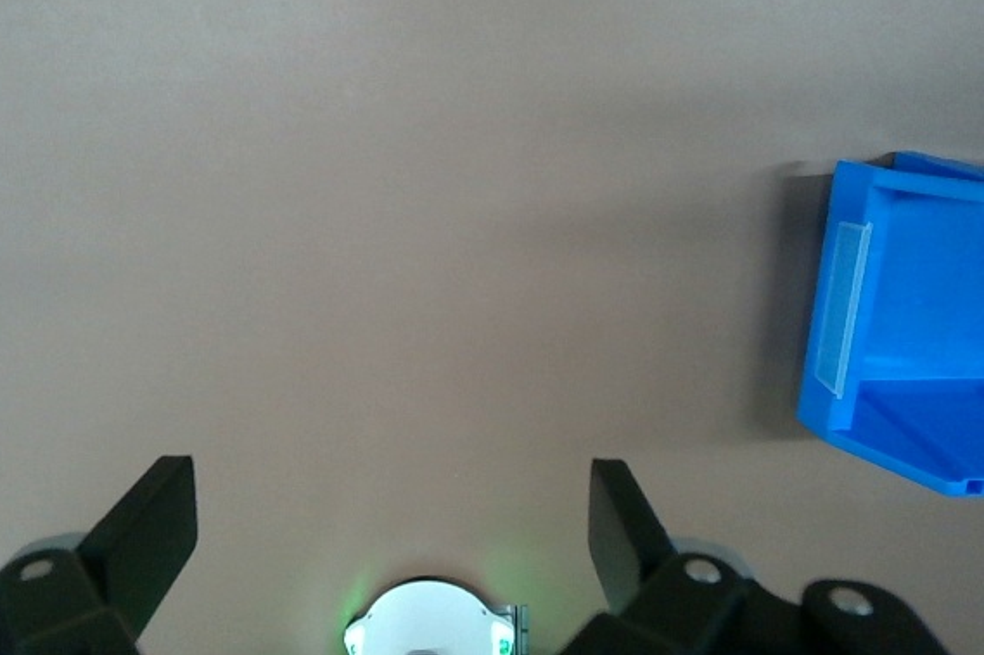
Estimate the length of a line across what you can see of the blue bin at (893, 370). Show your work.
Actual span: about 24.7 cm
Opposite edges: (891, 168), (891, 469)
Span in pixels = 469 - 168 = 301 px
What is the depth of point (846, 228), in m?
0.550
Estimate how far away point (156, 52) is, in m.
0.580
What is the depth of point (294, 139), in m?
0.596
